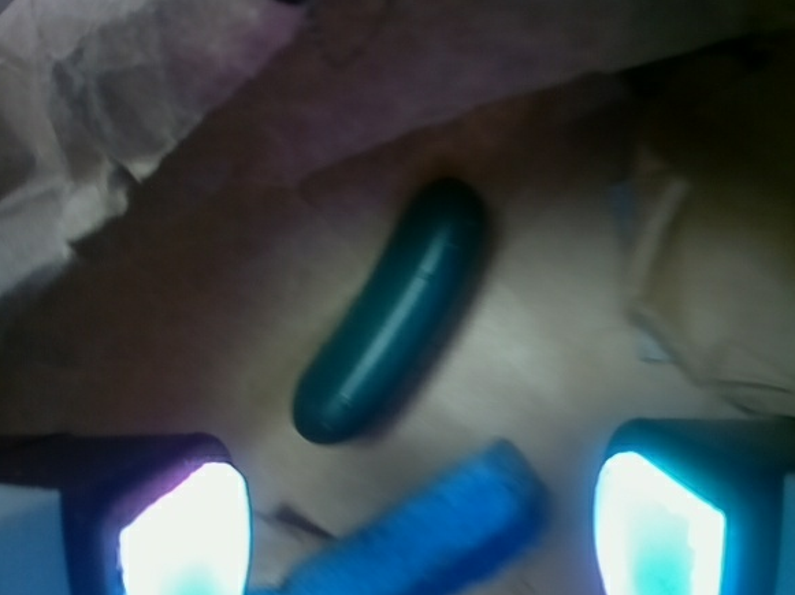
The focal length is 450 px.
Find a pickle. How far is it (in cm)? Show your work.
Position in the image: (390, 309)
Edges: (321, 444), (477, 192)
Size in pixels = √((477 - 321)² + (444 - 192)²) = 296 px
Physical size ≈ 7.4 cm
Depth = focal length × physical size / size in pixels = 450 × 7.4 / 296 = 11.2 cm
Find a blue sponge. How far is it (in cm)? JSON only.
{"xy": [411, 553], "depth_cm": 9.1}
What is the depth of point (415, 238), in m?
0.113
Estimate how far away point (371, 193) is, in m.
0.127
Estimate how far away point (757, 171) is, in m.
0.103
